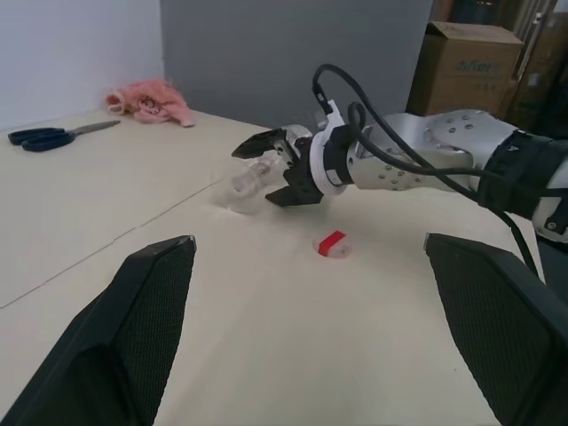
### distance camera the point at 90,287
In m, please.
0.291 m.

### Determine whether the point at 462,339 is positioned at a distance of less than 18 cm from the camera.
Yes.

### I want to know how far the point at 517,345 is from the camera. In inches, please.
2.6 in.

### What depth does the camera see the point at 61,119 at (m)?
0.650 m.

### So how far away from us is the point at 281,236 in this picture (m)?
0.377 m.

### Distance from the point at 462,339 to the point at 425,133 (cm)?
23.8 cm.

